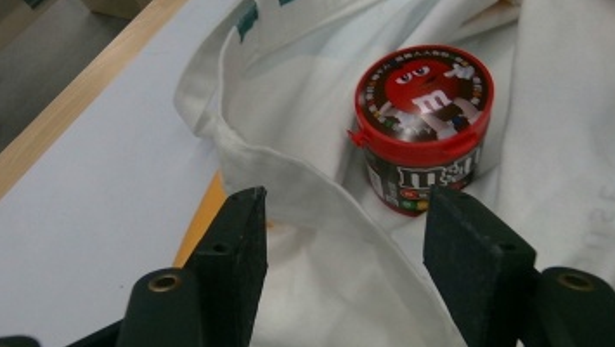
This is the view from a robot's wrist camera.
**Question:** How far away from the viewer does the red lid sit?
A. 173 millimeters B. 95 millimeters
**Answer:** A

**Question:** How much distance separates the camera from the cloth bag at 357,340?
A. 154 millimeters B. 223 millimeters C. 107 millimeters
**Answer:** A

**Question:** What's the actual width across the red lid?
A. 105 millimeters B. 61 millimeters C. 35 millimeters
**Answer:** B

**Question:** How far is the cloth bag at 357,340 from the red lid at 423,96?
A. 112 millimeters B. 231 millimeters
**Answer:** A

